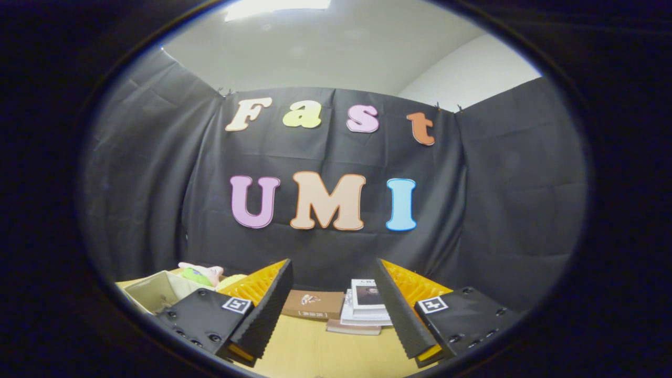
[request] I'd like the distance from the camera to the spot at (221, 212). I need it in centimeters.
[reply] About 81.8 centimeters.
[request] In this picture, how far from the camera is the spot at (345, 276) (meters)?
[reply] Roughly 0.797 meters from the viewpoint.
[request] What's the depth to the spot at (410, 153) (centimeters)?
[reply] Its depth is about 93.0 centimeters.
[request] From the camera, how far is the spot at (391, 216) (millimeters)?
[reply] 864 millimeters from the camera.
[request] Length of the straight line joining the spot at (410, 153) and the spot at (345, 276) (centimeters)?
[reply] About 86.7 centimeters, straight-line.
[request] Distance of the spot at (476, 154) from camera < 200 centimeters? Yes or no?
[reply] Yes
